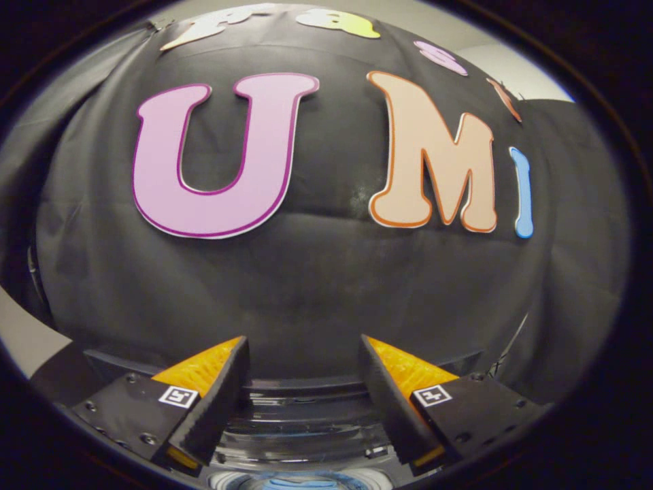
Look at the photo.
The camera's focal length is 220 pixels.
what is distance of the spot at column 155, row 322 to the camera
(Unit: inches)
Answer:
Estimated at 11.5 inches.
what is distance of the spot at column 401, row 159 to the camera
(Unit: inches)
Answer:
Estimated at 11.4 inches.
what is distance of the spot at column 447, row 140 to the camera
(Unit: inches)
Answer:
Estimated at 11.7 inches.
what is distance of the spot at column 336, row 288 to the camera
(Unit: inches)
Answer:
Estimated at 12.9 inches.
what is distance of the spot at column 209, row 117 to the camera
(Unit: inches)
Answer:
Estimated at 9.8 inches.
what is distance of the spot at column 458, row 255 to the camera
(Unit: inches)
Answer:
Estimated at 14.0 inches.
